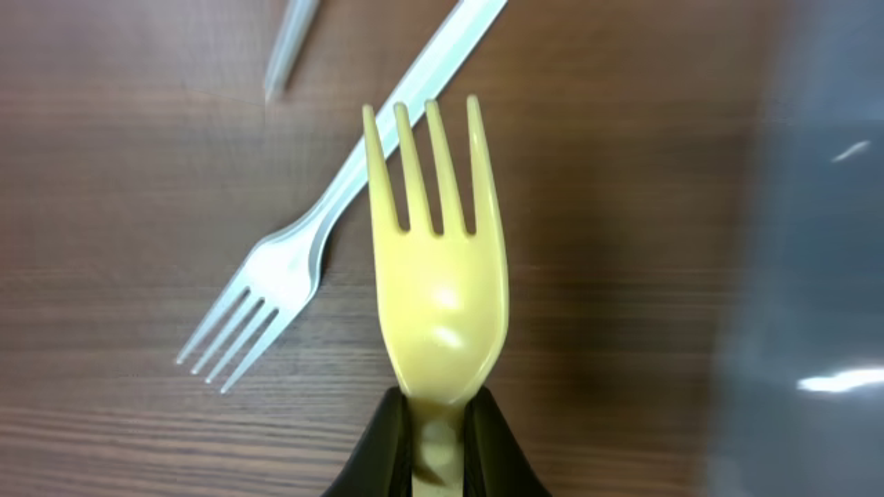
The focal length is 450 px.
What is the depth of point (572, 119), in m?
0.142
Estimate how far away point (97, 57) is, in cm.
14.5
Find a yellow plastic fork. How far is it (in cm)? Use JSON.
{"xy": [444, 291], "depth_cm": 9.4}
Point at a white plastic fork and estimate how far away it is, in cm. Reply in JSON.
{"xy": [268, 291], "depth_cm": 16.6}
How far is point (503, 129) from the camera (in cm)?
14.4
